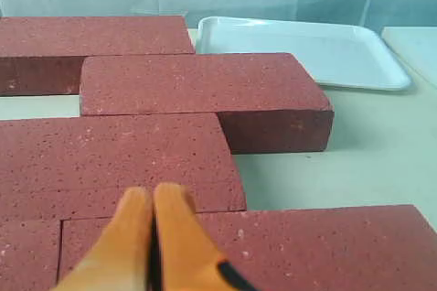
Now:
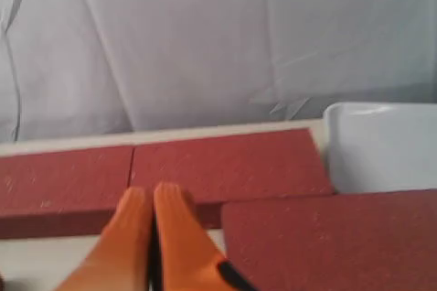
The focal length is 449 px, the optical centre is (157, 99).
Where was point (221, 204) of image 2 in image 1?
[83, 58]
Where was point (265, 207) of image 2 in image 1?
[127, 59]
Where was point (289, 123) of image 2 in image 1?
hidden
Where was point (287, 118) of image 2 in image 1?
hidden
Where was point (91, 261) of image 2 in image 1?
on the gripper
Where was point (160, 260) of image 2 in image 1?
on the gripper
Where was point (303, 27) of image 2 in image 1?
out of view
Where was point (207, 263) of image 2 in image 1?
on the gripper
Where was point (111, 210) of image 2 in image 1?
out of view
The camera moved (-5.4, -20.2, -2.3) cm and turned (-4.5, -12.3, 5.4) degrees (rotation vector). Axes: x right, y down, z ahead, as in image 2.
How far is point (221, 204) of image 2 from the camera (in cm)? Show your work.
Same point in image 1: (83, 58)
Lens distortion: small
Without the rotation = (83, 58) rotated by (4.5, 12.3, -5.4) degrees = (175, 25)
Shift in y = 25 - 204 = -179 px
Pixels from centre = 25 - 99 = -74 px
Depth = (focal length * move down - pixels from centre * move ahead) / shift = (449 * (-20.2) - (-74) * (-2.3)) / (-179) = (-9069.8 - 170.2) / (-179) = -9240 / (-179) = 51.6 cm
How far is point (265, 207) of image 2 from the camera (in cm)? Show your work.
Same point in image 1: (127, 59)
Lens distortion: small
Without the rotation = (127, 59) rotated by (4.5, 12.3, -5.4) degrees = (219, 21)
Shift in y = 21 - 207 = -186 px
Pixels from centre = 21 - 99 = -78 px
Depth = (focal length * move down - pixels from centre * move ahead) / shift = (449 * (-20.2) - (-78) * (-2.3)) / (-186) = (-9069.8 - 179.4) / (-186) = -9249.2 / (-186) = 49.7 cm
